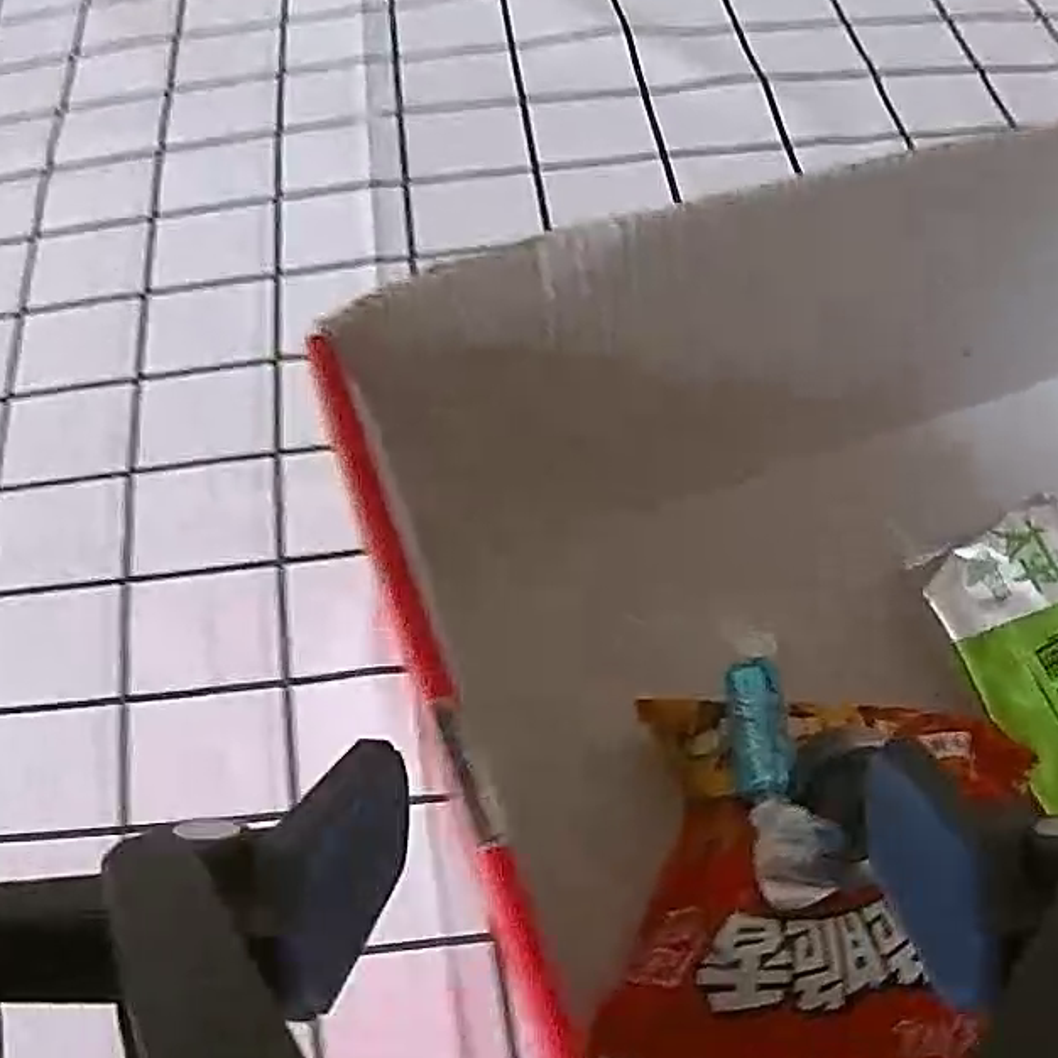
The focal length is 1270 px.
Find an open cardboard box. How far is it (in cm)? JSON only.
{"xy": [790, 303], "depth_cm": 32.4}
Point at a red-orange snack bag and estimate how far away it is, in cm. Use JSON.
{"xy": [822, 962], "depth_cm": 26.2}
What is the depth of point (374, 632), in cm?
34.6
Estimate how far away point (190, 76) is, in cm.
48.5
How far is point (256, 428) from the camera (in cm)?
38.4
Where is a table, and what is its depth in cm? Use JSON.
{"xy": [10, 284], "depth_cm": 41.7}
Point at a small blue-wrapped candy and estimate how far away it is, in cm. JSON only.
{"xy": [752, 719], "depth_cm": 28.6}
